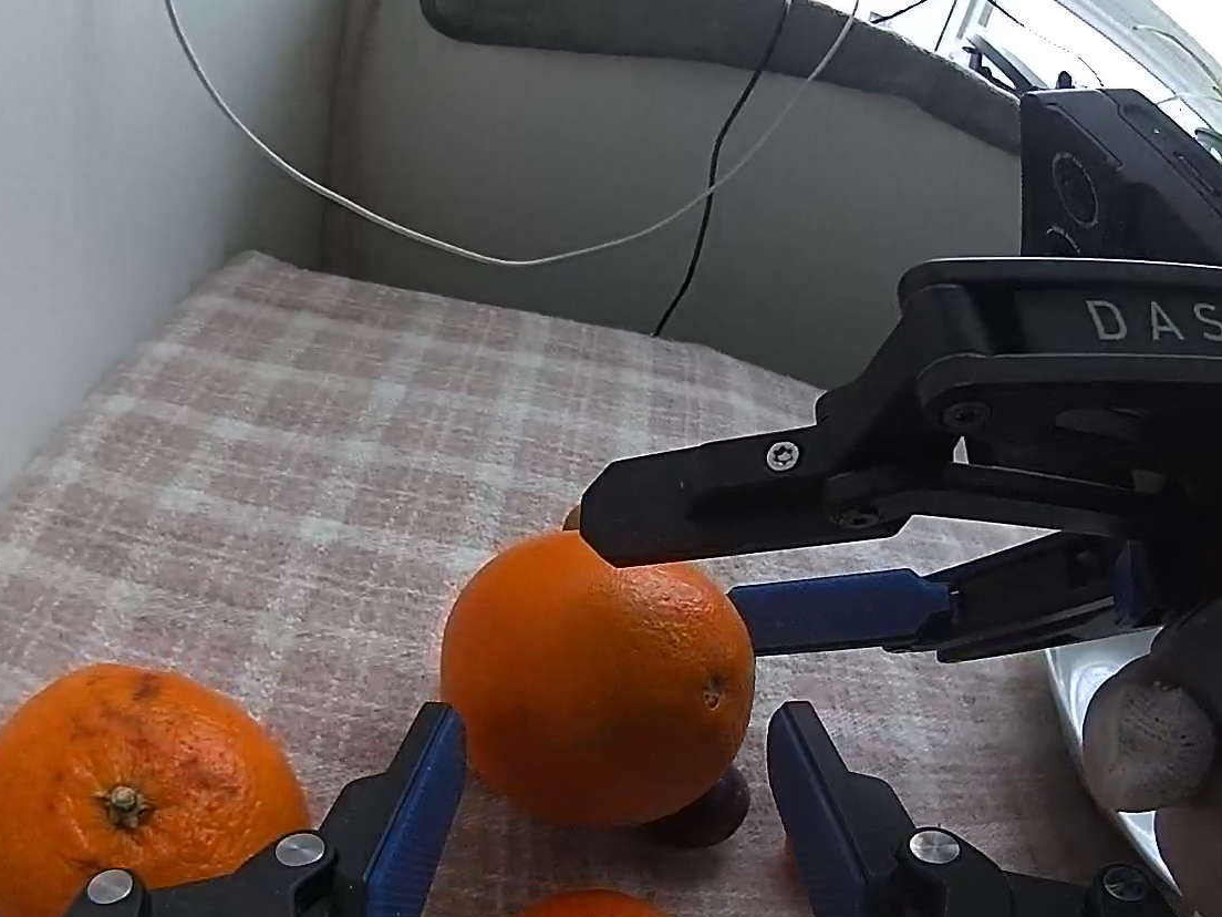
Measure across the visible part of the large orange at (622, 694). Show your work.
True size ≈ 6.1 cm
Edges: (442, 642), (745, 731)
Apparent size = √((745 − 442)² + (731 − 642)²) = 316 px
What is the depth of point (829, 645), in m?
0.161
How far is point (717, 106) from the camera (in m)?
0.340
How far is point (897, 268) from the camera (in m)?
0.400
